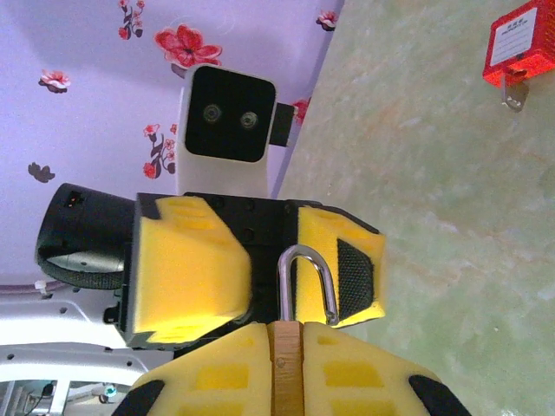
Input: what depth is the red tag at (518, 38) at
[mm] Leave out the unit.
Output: 220
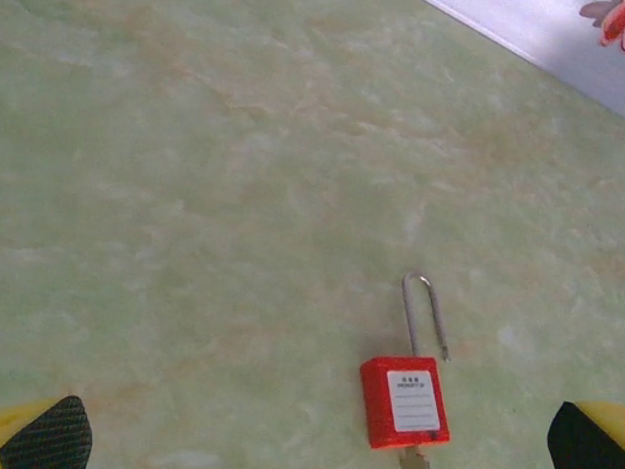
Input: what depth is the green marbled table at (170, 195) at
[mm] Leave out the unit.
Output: 272
